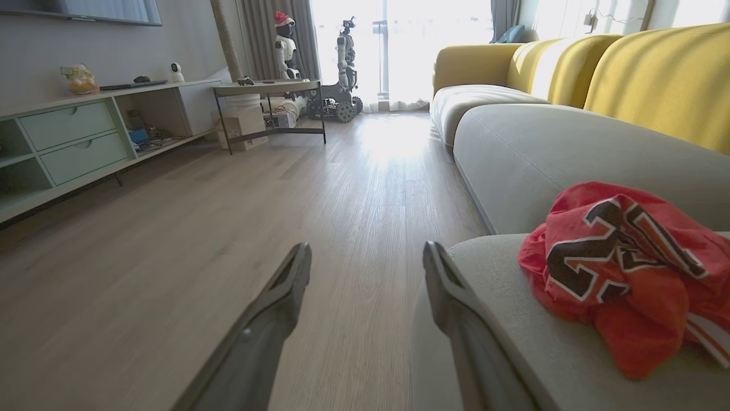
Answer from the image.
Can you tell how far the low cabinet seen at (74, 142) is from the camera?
50.5 in
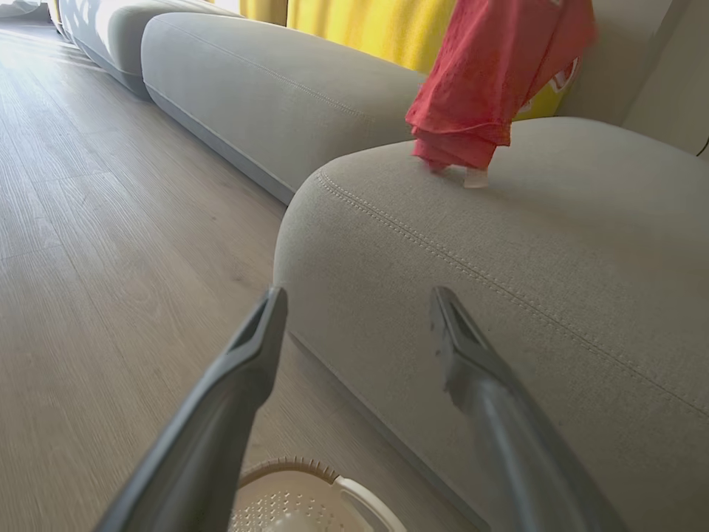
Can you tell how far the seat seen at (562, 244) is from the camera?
13.7 in
